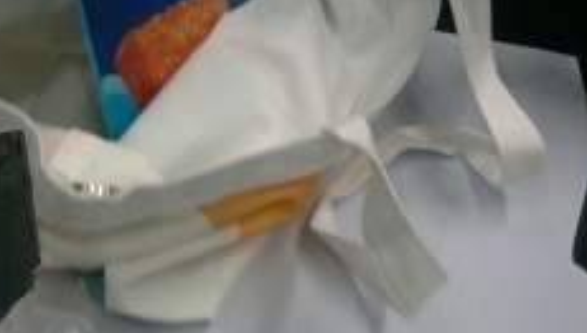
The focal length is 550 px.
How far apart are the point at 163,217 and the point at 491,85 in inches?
7.42

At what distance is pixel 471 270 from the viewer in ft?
0.960

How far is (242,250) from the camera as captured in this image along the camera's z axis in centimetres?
27.0

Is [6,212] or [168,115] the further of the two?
[168,115]

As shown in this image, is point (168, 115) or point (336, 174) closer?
point (168, 115)

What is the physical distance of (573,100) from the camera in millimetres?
408

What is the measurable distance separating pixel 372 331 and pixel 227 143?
0.110 meters

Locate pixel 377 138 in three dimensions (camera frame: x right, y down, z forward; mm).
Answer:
(52, -18, 355)

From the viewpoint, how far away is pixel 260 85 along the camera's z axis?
26.7 cm

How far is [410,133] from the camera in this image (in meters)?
0.341

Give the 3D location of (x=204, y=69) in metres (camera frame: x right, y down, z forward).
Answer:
(-0.042, -0.046, 0.257)

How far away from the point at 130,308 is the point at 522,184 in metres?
0.238

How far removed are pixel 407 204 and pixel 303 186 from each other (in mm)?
83

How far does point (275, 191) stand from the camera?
0.255 meters

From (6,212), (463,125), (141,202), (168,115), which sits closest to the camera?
(6,212)

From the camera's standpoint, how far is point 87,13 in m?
0.214

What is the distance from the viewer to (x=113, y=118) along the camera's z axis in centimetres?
24.6

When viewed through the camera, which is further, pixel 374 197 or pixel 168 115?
pixel 168 115

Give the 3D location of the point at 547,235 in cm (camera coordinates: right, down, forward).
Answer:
(13.9, 3.7, 31.5)

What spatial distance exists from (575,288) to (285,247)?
14.7 cm

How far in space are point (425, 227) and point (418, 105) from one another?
0.109 metres

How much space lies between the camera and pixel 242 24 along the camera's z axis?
0.900 feet

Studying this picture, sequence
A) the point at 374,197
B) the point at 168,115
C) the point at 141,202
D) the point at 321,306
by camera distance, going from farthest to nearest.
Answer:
the point at 321,306
the point at 168,115
the point at 374,197
the point at 141,202
